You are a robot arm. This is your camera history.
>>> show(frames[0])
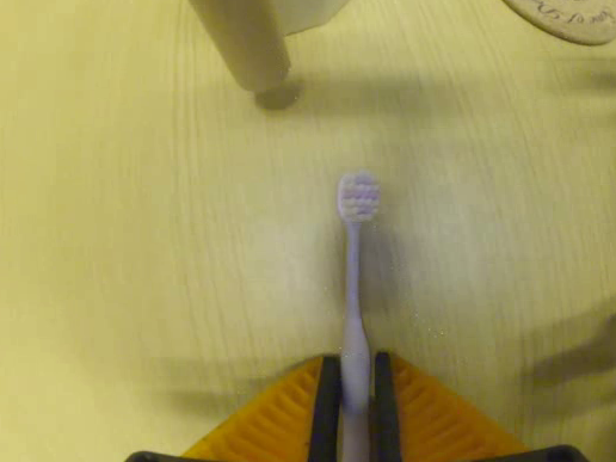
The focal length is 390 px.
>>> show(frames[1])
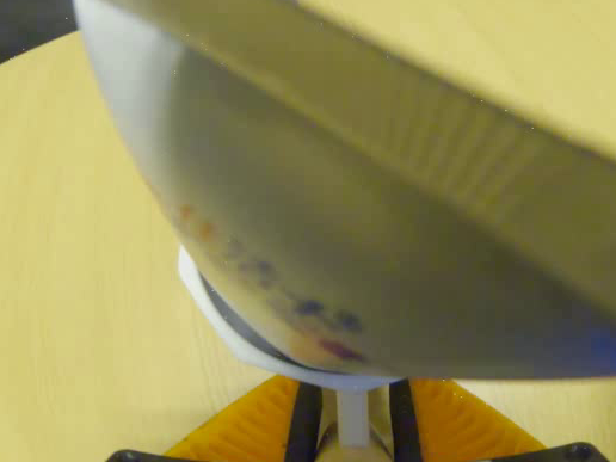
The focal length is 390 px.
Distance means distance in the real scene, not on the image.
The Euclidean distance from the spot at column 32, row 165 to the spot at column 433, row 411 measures thirty-six centimetres.
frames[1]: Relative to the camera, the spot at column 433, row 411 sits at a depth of ten centimetres.
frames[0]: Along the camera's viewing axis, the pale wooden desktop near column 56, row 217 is sixteen centimetres out.
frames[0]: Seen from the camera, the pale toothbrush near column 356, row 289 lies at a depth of fourteen centimetres.
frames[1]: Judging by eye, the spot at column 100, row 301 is twenty-two centimetres from the camera.
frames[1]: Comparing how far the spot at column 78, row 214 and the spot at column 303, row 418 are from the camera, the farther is the spot at column 78, row 214.
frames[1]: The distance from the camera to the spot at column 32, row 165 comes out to twenty-seven centimetres.
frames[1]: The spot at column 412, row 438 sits nine centimetres from the camera.
